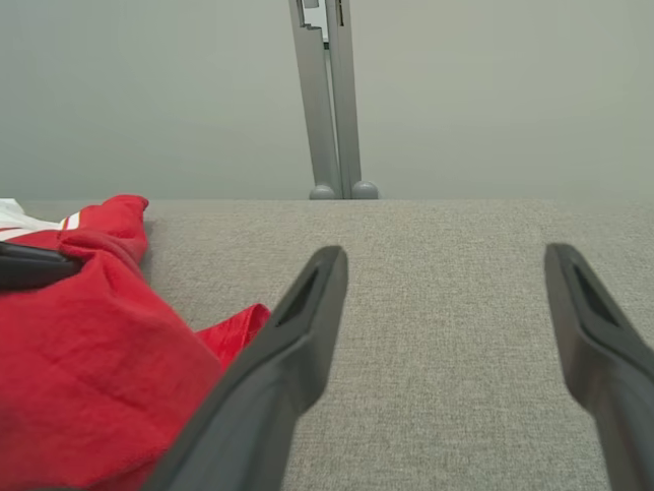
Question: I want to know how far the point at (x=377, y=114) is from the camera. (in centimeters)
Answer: 65.8 cm

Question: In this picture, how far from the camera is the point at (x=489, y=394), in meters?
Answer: 0.242 m

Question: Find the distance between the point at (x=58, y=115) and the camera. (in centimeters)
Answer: 70.4 cm

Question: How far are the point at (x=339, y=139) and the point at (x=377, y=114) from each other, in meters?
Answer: 0.063 m

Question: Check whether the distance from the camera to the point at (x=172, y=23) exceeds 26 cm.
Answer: yes

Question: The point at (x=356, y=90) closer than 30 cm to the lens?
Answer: no

